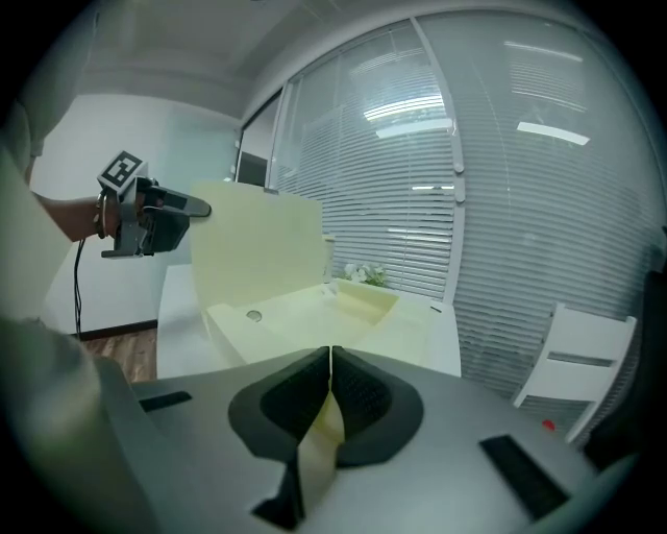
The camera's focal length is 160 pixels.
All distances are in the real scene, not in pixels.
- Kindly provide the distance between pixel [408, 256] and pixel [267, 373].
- approximately 54.3 centimetres
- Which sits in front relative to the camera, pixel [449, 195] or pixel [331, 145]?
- pixel [449, 195]
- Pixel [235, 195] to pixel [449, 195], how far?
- approximately 58.1 centimetres
